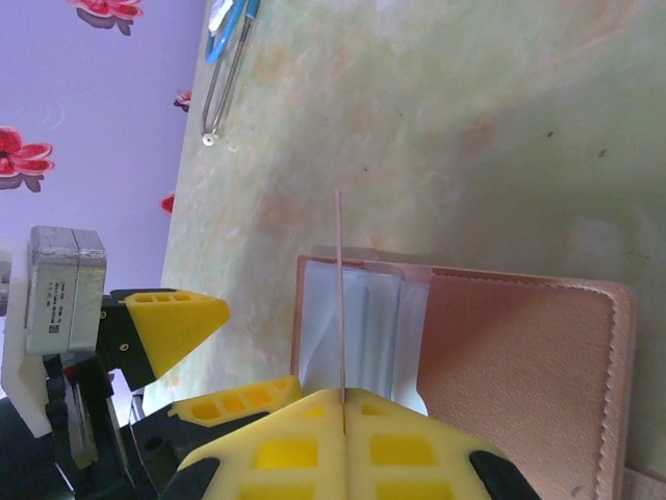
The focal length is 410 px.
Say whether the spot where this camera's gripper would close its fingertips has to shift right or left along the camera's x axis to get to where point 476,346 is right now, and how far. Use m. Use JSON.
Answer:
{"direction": "right", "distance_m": 0.042}

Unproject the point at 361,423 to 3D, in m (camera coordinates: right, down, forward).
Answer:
(0.005, 0.032, 0.074)

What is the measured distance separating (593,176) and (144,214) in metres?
0.668

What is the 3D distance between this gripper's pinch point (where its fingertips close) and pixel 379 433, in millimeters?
23

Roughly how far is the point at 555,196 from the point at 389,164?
0.262 ft

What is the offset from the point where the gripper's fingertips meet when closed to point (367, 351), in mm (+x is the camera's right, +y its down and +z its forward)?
(11, 5, 74)

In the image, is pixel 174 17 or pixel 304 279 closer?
pixel 304 279

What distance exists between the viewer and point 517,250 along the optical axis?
12.2 cm

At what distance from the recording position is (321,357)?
0.193 m

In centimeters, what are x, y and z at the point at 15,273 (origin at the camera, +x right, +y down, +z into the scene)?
(-11.4, 0.8, 14.3)

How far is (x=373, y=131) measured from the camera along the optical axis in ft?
0.641

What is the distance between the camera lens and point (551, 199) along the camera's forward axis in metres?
0.116

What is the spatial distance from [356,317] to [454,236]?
56mm

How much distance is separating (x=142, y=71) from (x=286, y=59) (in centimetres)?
45.8

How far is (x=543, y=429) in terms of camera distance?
106 millimetres

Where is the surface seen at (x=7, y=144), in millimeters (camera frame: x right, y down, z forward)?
(-456, -148, 558)

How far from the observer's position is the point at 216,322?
272 mm

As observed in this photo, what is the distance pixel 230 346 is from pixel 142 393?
41.3cm

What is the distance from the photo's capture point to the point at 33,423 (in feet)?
0.516

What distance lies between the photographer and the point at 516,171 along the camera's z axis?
0.415 feet

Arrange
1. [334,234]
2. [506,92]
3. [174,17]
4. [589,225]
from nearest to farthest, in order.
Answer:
[589,225]
[506,92]
[334,234]
[174,17]

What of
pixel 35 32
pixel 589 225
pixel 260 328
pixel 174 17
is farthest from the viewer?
pixel 174 17

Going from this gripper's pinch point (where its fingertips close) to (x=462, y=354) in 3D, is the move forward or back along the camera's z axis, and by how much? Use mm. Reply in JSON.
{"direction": "forward", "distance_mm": 36}

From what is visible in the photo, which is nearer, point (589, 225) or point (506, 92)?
point (589, 225)

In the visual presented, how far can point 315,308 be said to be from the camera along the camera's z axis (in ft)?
0.666
